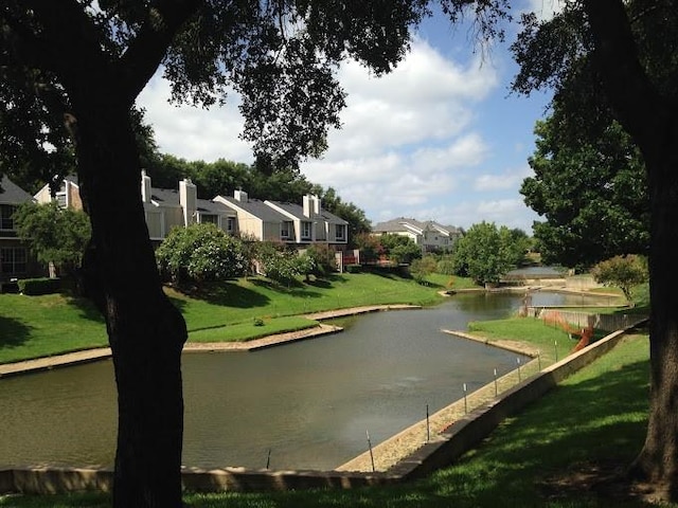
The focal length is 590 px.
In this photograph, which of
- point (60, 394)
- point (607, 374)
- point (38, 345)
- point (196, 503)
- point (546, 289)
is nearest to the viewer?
point (196, 503)

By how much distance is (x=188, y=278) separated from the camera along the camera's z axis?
4797 centimetres

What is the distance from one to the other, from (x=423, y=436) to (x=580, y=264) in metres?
16.9

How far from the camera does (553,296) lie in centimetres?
6512

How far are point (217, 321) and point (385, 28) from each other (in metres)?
32.4

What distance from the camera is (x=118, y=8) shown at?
889cm

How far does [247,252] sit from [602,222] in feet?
115

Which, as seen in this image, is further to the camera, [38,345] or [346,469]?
[38,345]

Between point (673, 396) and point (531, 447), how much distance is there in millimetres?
3978

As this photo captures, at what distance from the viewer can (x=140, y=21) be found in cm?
885

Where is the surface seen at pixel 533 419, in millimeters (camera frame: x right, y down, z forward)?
(4343, 3704, 13164)

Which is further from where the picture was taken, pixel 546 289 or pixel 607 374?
pixel 546 289

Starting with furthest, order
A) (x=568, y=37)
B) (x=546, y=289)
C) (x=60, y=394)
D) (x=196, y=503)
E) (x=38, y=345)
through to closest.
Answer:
(x=546, y=289) → (x=38, y=345) → (x=60, y=394) → (x=568, y=37) → (x=196, y=503)

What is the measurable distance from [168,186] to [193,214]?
22086 millimetres

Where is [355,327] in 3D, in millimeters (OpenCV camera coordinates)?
(1138, 5104, 40844)

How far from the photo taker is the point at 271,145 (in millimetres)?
11391

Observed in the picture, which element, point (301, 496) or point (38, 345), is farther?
point (38, 345)

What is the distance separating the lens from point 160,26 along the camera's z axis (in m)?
6.11

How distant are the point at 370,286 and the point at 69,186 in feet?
102

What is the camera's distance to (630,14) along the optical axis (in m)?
13.0

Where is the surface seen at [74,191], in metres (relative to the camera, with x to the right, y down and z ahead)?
(-21.66, -5.17, 48.28)

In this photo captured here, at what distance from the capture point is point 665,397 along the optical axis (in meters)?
6.70

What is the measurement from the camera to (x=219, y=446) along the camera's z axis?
15.6m
